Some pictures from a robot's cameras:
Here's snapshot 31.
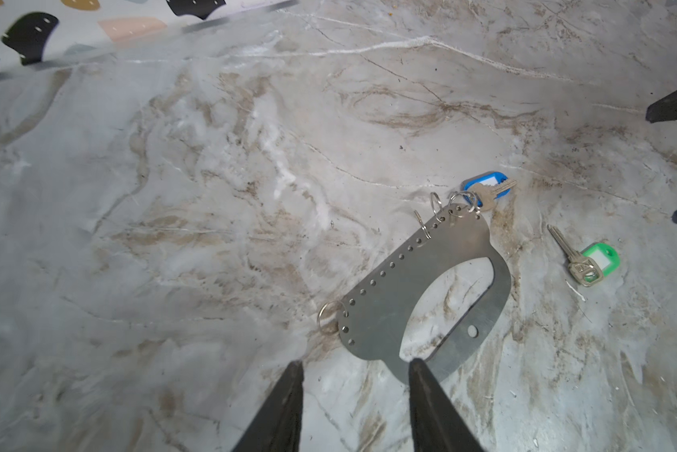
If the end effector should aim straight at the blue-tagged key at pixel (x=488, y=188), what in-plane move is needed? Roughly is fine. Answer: 12 cm to the right / 1 cm up
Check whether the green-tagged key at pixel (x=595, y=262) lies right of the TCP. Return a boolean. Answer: true
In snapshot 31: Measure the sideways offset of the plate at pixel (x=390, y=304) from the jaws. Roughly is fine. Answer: 3 cm to the right
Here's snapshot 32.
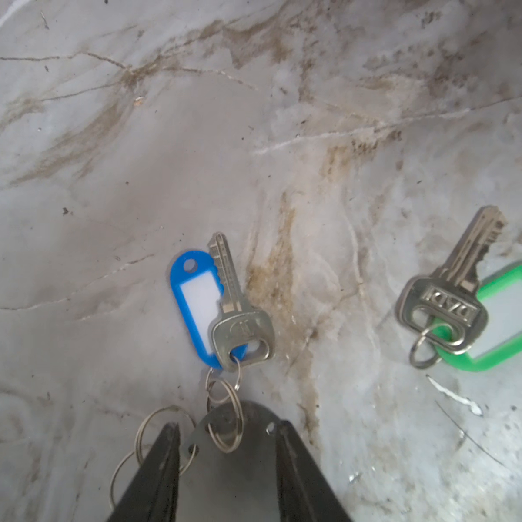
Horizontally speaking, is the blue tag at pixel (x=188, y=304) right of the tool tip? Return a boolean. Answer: false
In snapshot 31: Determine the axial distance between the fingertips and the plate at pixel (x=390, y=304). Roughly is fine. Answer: approx. 9 cm
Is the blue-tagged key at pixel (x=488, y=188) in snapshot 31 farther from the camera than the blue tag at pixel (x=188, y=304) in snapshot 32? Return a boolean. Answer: true
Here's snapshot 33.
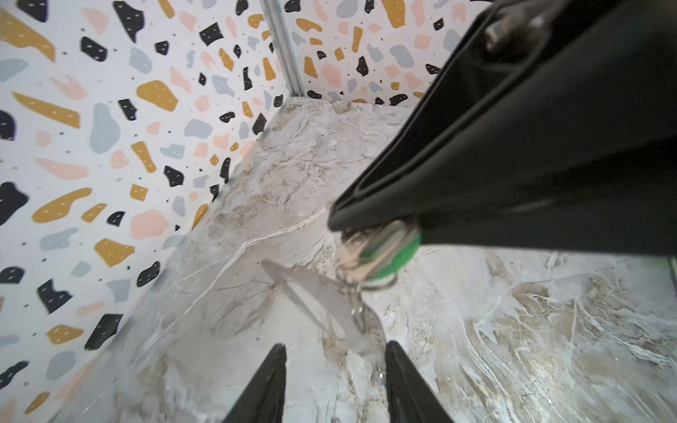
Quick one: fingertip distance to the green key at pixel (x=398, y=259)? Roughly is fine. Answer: approx. 6 cm
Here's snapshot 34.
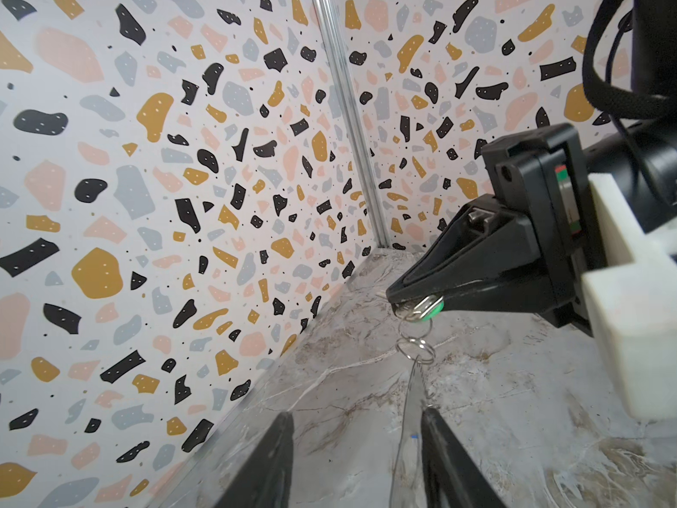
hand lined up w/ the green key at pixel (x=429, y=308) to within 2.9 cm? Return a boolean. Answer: false
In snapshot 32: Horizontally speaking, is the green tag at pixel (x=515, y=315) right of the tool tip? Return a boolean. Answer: true
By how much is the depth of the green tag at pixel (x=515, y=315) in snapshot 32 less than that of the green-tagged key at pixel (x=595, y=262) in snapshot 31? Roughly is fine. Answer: 12 cm
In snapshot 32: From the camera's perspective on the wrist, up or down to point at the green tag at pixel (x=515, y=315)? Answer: up
